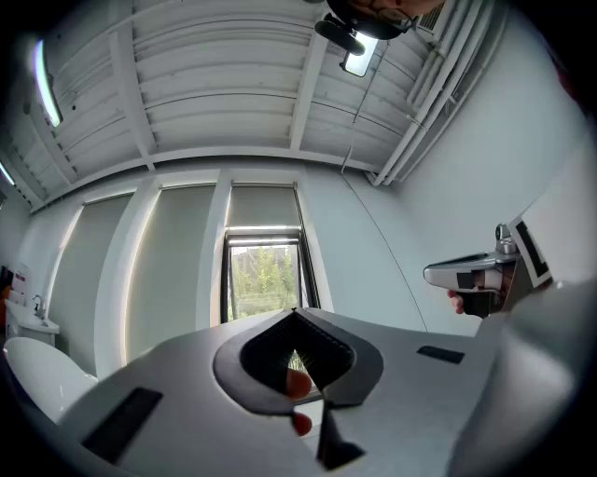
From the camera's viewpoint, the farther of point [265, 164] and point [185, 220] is point [265, 164].
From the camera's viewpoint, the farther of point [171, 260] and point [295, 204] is point [295, 204].
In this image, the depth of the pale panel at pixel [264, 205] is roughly 1.41m.
